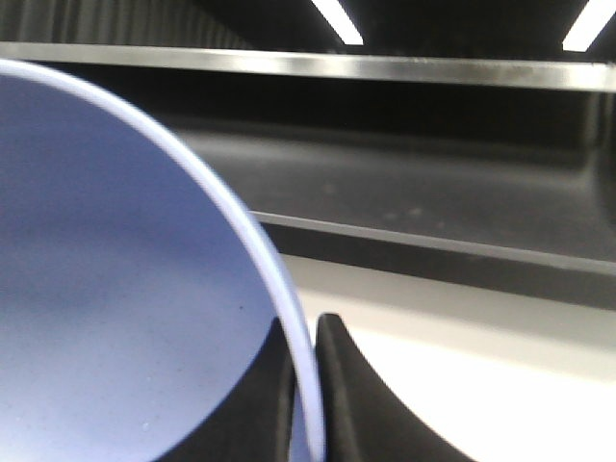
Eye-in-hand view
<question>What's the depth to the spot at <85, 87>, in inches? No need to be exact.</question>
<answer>4</answer>
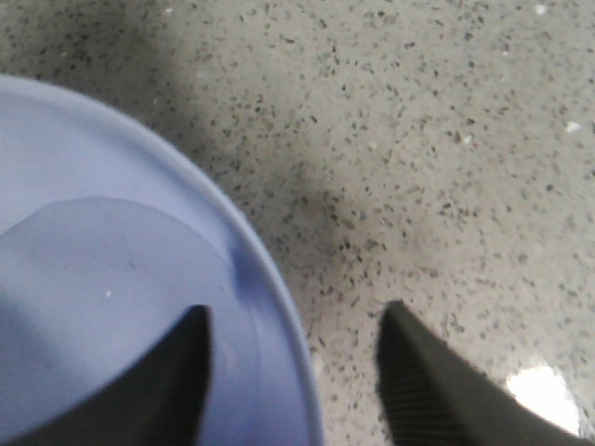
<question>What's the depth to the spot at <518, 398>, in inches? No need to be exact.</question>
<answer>6</answer>
